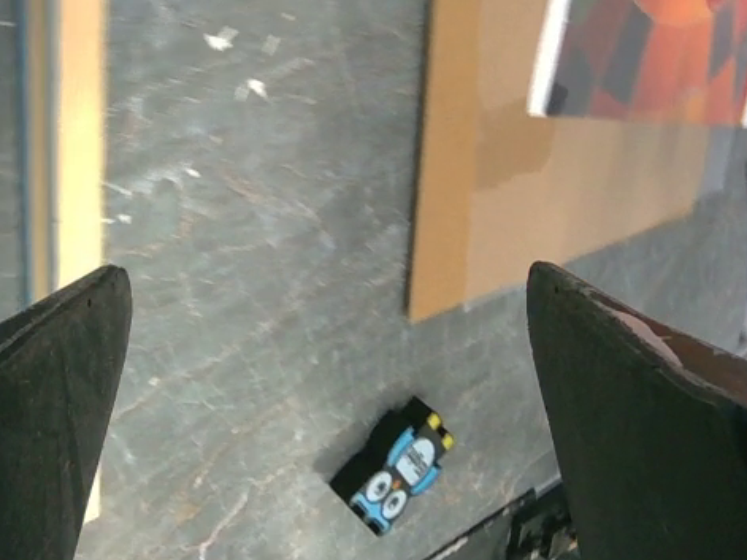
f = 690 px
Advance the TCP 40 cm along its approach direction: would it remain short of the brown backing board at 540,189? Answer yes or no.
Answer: No
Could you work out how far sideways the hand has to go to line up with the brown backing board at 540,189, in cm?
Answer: From here, 12.5 cm to the right.
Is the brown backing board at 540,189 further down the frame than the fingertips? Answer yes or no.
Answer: No.
